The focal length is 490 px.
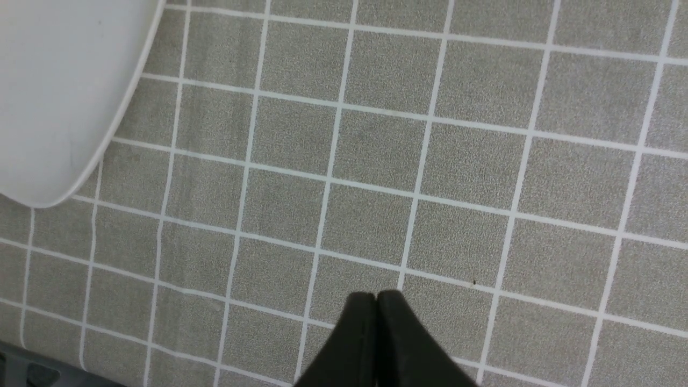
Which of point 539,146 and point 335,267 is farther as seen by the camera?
point 335,267

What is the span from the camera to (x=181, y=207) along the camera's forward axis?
0.949 feet

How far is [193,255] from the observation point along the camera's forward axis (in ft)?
0.952

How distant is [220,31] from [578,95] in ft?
0.626

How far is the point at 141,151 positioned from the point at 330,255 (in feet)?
0.430

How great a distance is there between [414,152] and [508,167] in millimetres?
47

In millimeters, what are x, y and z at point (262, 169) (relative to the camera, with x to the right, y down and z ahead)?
(-52, -19, 275)

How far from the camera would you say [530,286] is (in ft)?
0.801

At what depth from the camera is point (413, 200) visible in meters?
0.255

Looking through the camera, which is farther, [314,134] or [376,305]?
[314,134]

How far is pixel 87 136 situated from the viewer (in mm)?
291

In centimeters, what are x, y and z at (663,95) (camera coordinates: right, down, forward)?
(14.0, -4.9, 22.2)

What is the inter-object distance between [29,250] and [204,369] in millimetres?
143

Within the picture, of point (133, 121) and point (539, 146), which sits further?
point (133, 121)

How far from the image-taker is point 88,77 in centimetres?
29.2

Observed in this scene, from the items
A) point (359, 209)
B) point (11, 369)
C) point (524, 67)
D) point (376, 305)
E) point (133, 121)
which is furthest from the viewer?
point (11, 369)

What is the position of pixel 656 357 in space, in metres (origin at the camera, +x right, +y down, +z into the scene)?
(0.144, 0.074, 0.233)

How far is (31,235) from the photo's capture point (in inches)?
12.55

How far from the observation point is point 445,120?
0.811ft

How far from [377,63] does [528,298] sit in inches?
5.60

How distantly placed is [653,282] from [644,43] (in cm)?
11.1

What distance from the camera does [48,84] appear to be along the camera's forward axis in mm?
299

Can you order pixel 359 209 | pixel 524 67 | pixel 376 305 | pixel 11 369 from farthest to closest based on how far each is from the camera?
pixel 11 369 → pixel 359 209 → pixel 524 67 → pixel 376 305
